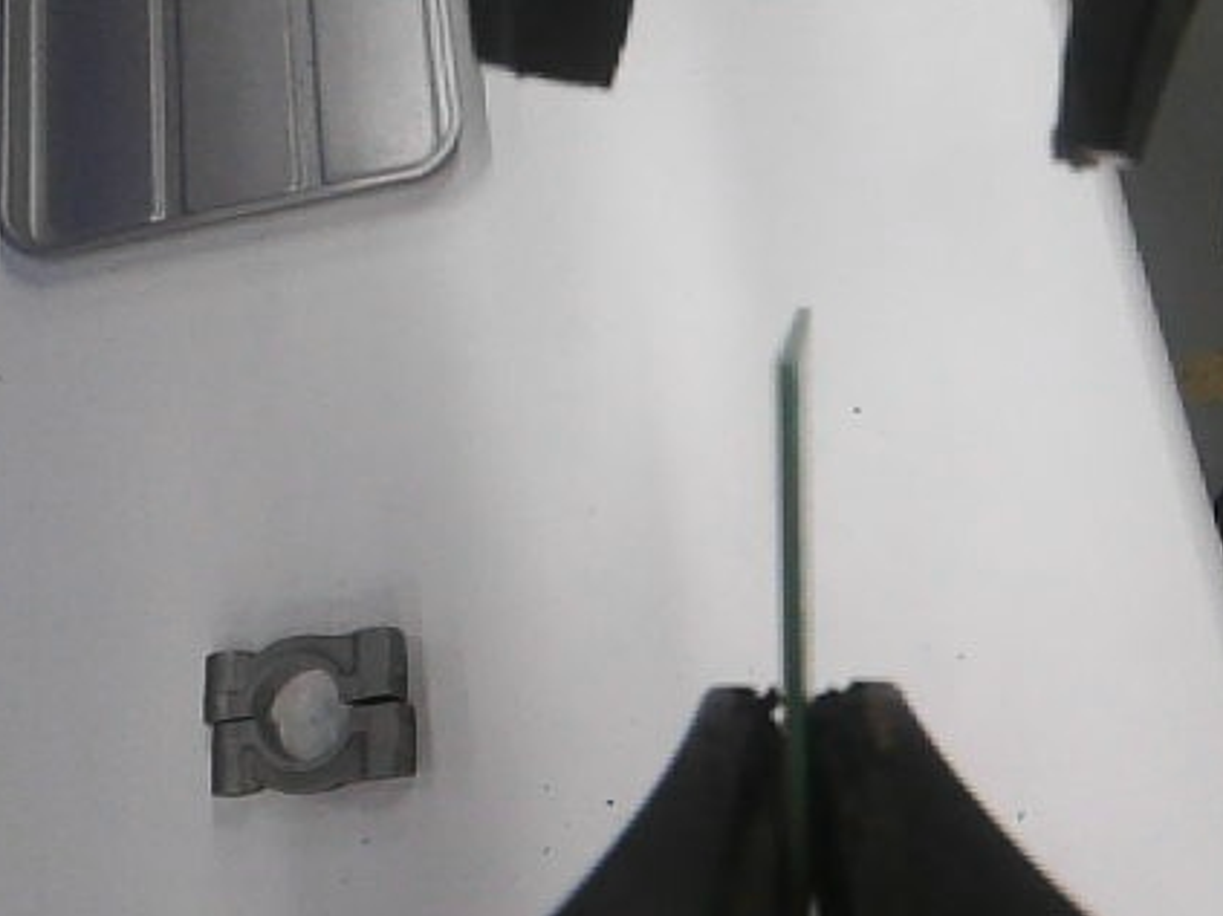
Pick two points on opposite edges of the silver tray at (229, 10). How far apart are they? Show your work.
Real size ≈ 14.5 cm
Opposite edges: (1, 40), (452, 40)
Size in the image = 452 - 1 = 451 px
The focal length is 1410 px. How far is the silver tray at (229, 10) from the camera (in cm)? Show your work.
Distance from the camera = focal length * real size / size in the image = 1410 * 14.5 / 451 = 45.3 cm
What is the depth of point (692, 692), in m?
0.368
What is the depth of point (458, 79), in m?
0.429
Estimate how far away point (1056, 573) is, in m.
0.363
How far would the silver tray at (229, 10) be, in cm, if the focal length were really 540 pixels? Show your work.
Distance from the camera = focal length * real size / size in the image = 540 * 14.5 / 451 = 17.4 cm
